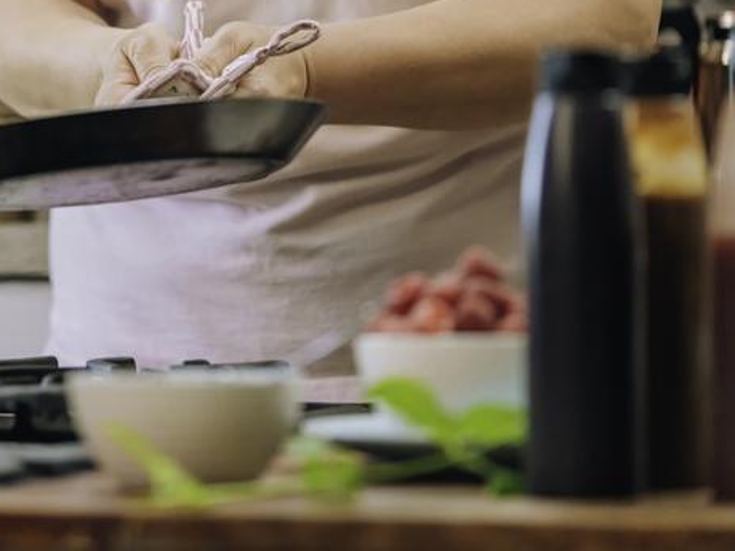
Question: Looking at this photo, what's the depth of the frying pan at [112, 152], in metres? Number only.
Answer: 1.79

Question: How far away does the sauce bottle at [583, 284] sit from the point where this was shot, in metres? Number only.
Answer: 1.42

Question: Tell me the distance between the sauce bottle at [583, 284] and the frying pan at [112, 152]. (in metres) Number only.
Answer: 0.42

